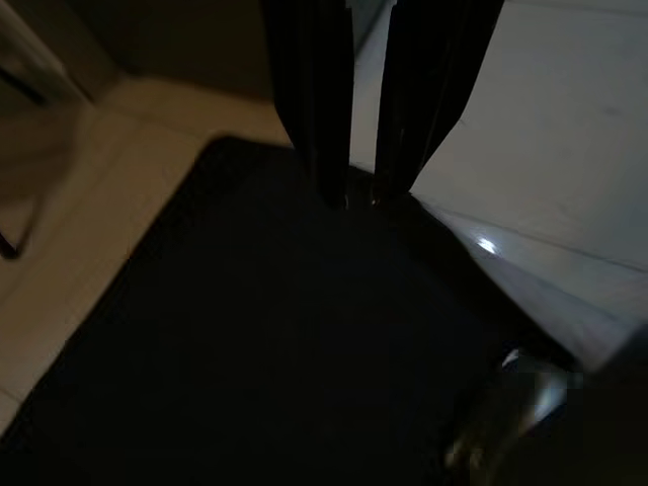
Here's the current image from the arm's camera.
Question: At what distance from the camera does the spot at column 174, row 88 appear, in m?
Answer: Approximately 0.855 m.

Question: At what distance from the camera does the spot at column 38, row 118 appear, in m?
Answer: Approximately 0.888 m.

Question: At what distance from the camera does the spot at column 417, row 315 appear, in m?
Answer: Approximately 0.391 m.

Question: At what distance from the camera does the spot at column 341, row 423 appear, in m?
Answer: Approximately 0.360 m.

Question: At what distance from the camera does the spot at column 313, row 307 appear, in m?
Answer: Approximately 0.429 m.

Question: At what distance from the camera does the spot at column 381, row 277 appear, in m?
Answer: Approximately 0.422 m.

